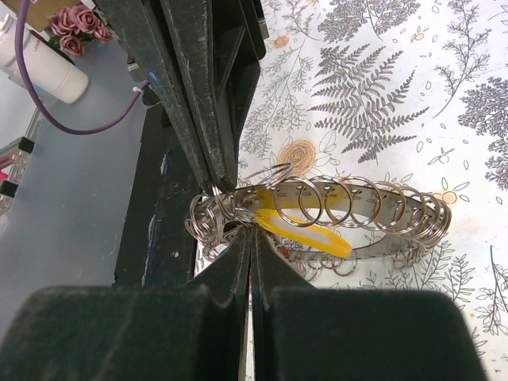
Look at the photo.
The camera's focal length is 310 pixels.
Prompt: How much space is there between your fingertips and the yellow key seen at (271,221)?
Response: 0.013 m

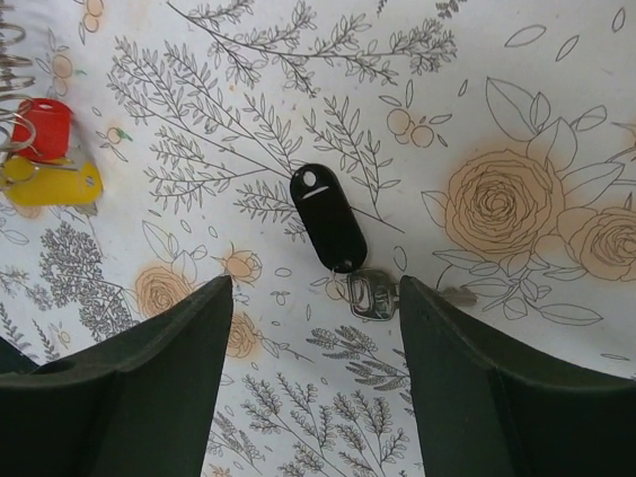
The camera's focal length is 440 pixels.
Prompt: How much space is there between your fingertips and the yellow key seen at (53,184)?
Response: 0.137 m

